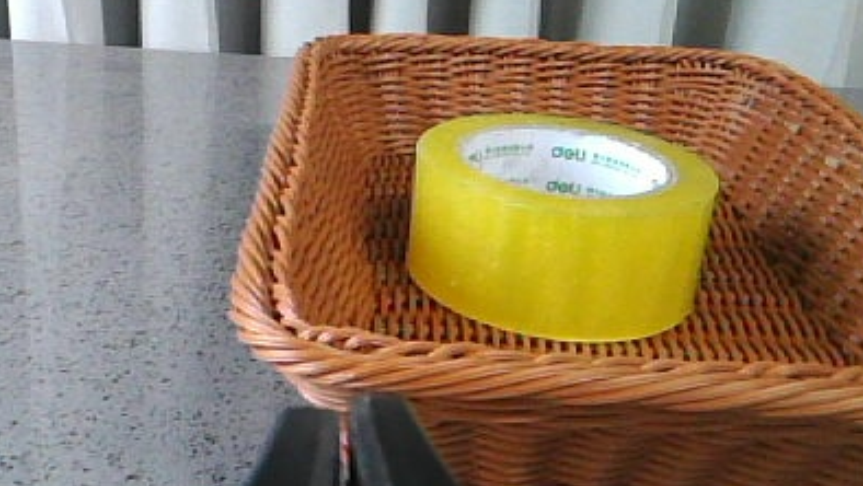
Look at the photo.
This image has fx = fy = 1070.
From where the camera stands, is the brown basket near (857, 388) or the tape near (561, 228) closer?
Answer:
The brown basket
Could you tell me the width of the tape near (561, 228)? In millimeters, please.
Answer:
104 millimeters
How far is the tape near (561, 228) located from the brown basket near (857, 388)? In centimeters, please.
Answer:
12.4 centimeters
